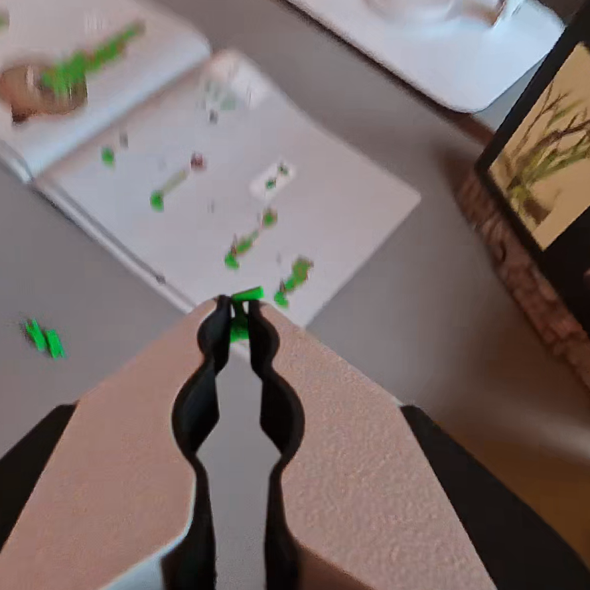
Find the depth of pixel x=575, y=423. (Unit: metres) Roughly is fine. ~0.32 m
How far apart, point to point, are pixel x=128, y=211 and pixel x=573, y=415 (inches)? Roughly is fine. ~11 in
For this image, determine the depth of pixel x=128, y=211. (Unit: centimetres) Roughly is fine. ~33 cm
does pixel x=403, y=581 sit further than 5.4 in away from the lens no
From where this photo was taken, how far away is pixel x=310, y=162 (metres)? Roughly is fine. ~0.38 m
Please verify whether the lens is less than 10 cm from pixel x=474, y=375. no
